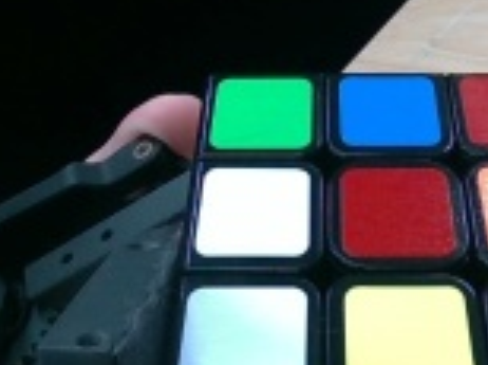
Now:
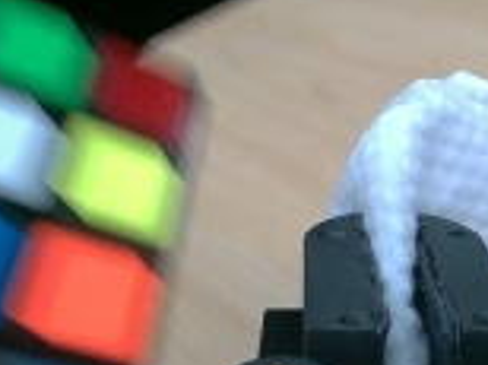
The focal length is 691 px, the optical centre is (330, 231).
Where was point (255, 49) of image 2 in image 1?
[459, 26]
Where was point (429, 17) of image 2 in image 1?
out of view
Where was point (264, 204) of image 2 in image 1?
out of view
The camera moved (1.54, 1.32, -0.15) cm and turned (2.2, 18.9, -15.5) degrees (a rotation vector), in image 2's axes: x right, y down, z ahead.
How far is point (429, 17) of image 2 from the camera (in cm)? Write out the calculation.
Same point in image 1: out of view, so can't triangulate
Depth by eye ≈ 45.4 cm
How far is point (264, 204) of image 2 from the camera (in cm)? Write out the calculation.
Same point in image 1: out of view, so can't triangulate
Depth by eye ≈ 32.8 cm
